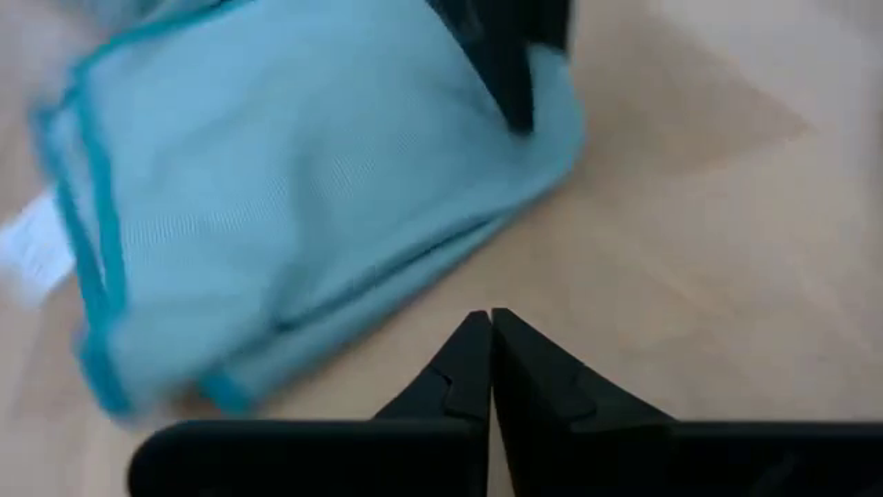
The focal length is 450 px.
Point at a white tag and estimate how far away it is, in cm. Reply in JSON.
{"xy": [35, 249], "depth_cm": 17.7}
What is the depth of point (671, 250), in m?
0.126
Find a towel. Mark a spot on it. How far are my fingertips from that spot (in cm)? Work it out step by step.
Where the fingertips would meet: pixel (486, 327), depth ≈ 10.9 cm
Towel: pixel (290, 163), depth ≈ 16.8 cm
Ahead = object depth - fingertip depth = 16.8 - 10.9 = 5.9 cm
Right of the fingertips ≈ -6.8 cm
Down from the fingertips ≈ -5.1 cm
Distance = √(ahead² + right² + down²) = √(5.9² + (-6.8)² + (-5.1)²) = 10.3 cm
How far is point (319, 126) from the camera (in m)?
0.179
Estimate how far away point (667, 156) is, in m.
0.145
